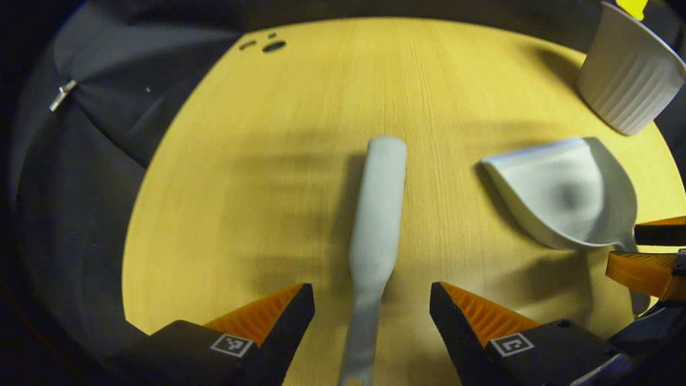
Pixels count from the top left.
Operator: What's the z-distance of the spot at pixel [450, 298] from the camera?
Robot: approximately 105 mm
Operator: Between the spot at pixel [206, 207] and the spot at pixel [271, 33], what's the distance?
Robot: approximately 458 mm
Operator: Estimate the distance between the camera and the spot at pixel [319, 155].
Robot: approximately 247 mm
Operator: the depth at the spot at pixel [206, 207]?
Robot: approximately 245 mm
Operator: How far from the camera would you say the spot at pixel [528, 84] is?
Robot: approximately 260 mm
